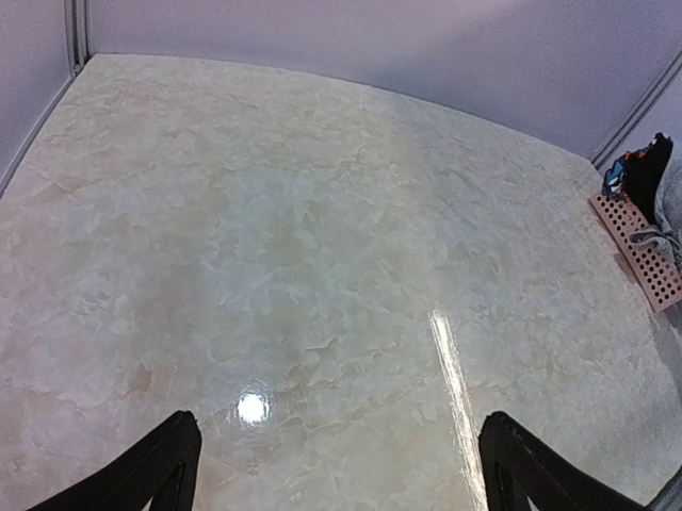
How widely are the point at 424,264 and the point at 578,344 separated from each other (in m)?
0.228

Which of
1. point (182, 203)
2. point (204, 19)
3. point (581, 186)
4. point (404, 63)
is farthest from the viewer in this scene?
point (581, 186)

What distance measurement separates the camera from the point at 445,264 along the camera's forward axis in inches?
14.52

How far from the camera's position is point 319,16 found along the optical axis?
473 mm

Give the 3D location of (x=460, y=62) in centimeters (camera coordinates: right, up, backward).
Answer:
(21.9, 33.6, -56.5)

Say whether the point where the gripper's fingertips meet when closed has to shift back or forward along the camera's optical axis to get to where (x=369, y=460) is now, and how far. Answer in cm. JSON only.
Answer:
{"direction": "forward", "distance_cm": 13.7}

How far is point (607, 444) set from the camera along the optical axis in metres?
0.291

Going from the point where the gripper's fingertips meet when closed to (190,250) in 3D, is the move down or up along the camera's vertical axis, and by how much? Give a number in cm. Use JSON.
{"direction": "up", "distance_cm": 5.2}

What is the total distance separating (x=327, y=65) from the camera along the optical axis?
21.47 inches

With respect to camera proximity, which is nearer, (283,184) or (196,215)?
(196,215)

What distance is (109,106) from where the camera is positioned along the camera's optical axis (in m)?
0.355

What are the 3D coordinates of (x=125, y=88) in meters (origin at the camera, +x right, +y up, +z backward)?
(-0.276, 0.209, -0.383)

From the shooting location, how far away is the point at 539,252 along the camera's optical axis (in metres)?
0.441

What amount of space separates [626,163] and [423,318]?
1.807 ft

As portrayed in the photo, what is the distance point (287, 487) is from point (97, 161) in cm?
34.0

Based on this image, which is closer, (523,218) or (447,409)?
(447,409)

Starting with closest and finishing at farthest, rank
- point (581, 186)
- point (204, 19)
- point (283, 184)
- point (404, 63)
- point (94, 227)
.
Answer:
point (94, 227) → point (283, 184) → point (204, 19) → point (404, 63) → point (581, 186)

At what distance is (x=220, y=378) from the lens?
23.4 centimetres

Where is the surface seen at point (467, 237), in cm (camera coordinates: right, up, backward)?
(15.1, 1.4, -40.7)

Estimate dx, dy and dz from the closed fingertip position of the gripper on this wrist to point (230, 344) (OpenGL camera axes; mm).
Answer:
(-79, -16, -159)

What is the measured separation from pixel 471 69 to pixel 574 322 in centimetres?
46.6

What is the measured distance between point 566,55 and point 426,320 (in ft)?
2.073

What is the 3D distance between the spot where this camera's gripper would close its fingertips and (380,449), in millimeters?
174

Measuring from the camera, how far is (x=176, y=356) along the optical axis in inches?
9.14

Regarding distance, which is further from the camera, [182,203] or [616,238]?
[616,238]

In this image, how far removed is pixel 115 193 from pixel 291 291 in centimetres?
19.0

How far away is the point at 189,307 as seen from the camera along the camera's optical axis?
257mm
